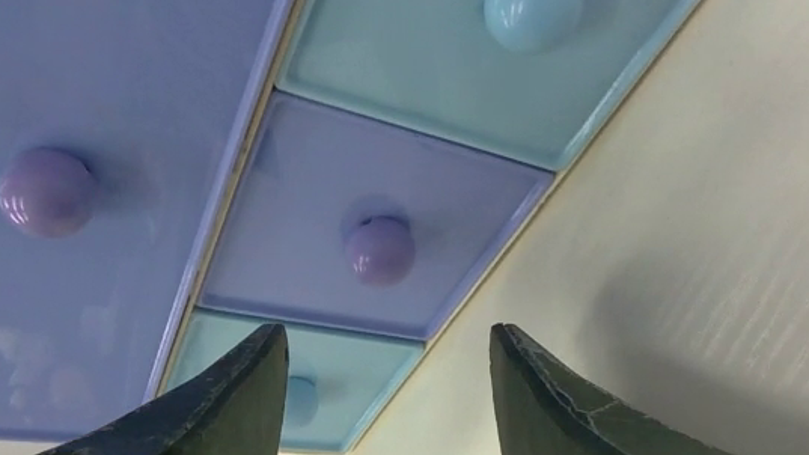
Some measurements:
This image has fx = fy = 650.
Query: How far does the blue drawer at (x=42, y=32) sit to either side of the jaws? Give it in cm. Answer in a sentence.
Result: Laterally, the blue drawer at (x=42, y=32) lies away from the gripper tips by 6.3 cm left.
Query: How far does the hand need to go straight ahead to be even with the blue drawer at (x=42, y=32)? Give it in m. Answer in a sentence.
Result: The remaining forward travel before the fingers are even with the blue drawer at (x=42, y=32) is 0.026 m.
